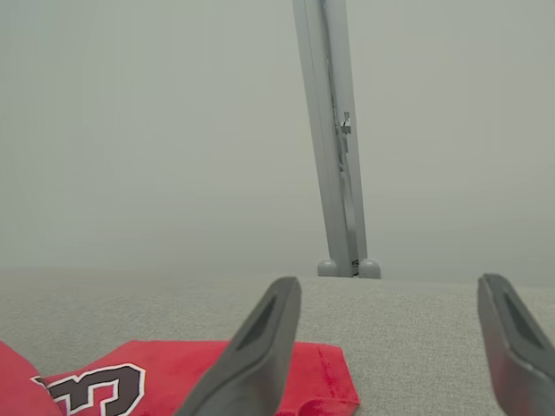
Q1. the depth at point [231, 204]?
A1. 0.845 m

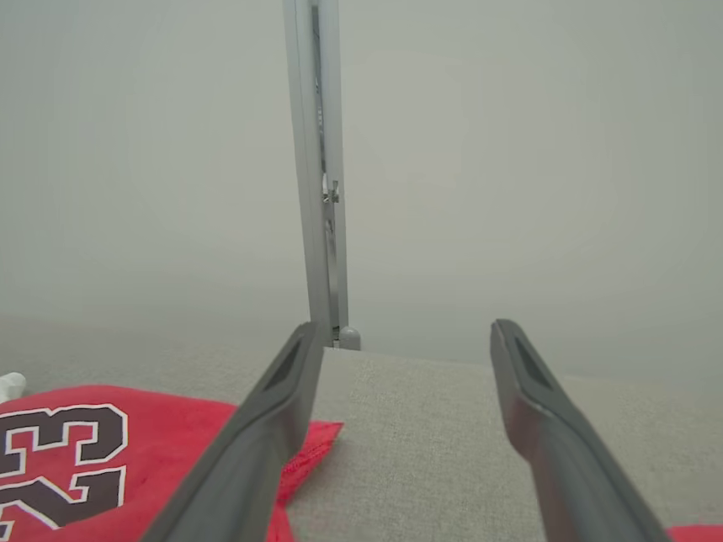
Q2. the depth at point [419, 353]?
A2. 0.736 m

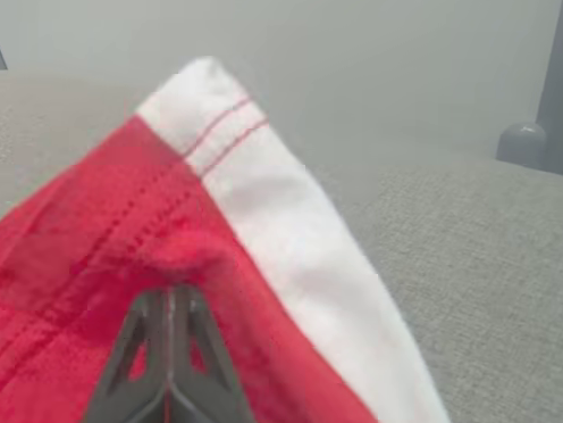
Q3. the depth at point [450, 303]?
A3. 0.209 m

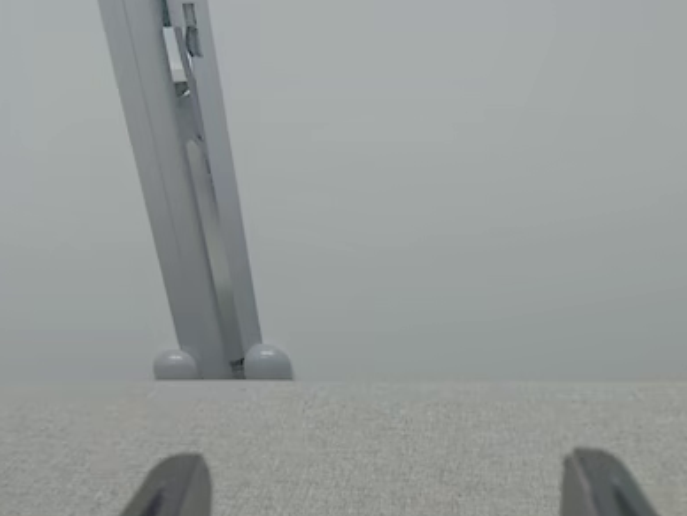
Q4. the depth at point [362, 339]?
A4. 0.705 m

